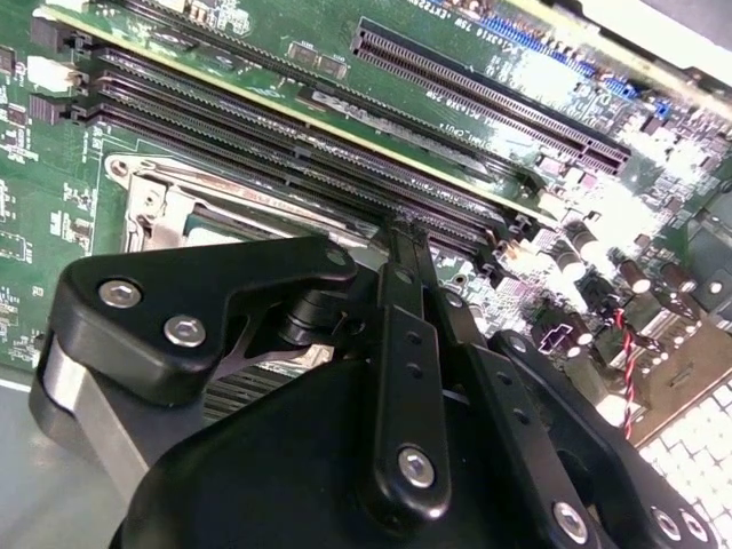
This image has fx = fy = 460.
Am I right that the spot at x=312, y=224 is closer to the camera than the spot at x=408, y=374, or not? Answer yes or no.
No
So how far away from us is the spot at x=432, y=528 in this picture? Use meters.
Approximately 0.063 meters
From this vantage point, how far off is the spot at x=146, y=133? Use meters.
Approximately 0.139 meters
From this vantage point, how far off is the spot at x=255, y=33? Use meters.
Approximately 0.127 meters
